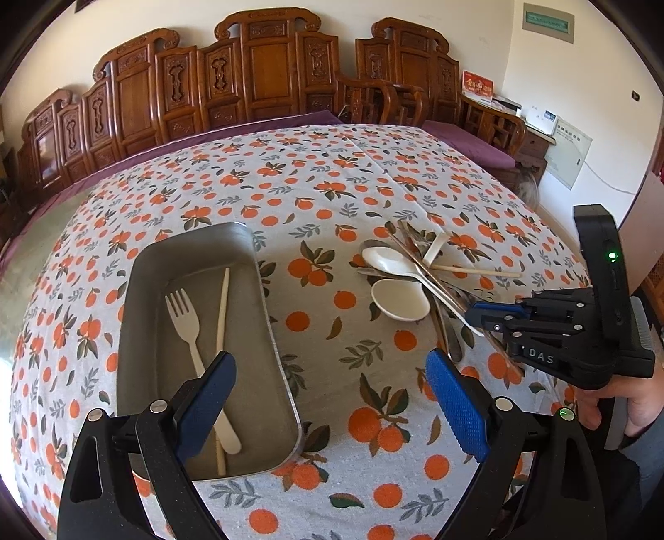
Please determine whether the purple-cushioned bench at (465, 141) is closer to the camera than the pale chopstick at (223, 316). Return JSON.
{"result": false}
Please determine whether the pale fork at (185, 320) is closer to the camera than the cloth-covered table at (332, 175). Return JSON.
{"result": true}
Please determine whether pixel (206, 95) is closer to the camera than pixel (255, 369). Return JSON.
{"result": false}
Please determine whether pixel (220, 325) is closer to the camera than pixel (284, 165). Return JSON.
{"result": true}
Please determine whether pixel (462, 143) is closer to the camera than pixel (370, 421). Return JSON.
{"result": false}
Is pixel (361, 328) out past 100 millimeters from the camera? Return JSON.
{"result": true}
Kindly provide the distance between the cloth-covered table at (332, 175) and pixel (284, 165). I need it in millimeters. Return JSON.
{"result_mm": 94}
